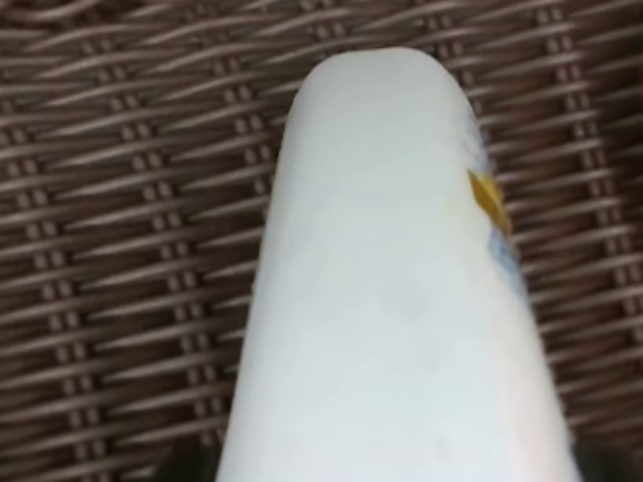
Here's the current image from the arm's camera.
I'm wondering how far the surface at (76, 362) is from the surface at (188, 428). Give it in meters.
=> Straight line: 0.025 meters.
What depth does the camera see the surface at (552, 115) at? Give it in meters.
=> Roughly 0.237 meters from the viewpoint.
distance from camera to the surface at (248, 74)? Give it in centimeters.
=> 23.3 centimeters, roughly.
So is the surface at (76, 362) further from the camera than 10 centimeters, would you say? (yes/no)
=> Yes.
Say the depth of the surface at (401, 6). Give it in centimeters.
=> Its depth is about 23.6 centimeters.
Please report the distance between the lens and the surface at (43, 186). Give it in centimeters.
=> Maybe 22.9 centimeters.
